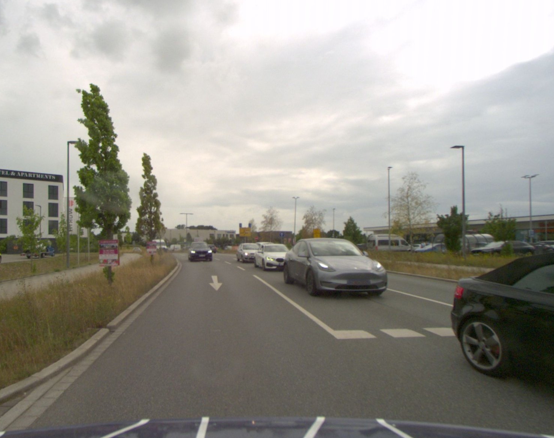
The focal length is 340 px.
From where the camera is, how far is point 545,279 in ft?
12.5

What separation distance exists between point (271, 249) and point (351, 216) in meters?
32.3

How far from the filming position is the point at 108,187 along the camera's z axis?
10.3 metres

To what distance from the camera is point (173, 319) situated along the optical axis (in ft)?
22.8

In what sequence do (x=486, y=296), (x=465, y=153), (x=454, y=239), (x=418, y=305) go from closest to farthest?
(x=486, y=296)
(x=418, y=305)
(x=465, y=153)
(x=454, y=239)

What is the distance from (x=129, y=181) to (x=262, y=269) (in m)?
11.0

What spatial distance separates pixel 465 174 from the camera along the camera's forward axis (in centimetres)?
2337

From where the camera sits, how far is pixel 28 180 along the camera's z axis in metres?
52.6

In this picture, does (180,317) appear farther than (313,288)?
No

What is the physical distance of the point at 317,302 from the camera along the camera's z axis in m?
9.35

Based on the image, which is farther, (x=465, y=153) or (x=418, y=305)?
(x=465, y=153)

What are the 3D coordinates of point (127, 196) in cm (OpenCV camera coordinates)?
(-497, -76, 1054)

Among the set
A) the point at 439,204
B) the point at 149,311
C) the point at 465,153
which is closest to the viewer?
the point at 149,311

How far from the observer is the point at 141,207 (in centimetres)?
2069

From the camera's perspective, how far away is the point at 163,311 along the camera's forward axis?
7.82 m

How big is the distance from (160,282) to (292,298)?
5.61 metres

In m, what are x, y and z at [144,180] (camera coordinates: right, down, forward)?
(-8.62, -2.51, 20.91)

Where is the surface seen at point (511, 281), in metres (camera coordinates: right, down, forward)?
(2.37, 0.67, 4.14)

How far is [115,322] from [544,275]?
21.2 feet

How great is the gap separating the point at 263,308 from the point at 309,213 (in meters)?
40.1

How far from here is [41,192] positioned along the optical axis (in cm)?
5400

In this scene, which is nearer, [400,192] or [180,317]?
[180,317]

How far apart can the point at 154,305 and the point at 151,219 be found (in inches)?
528
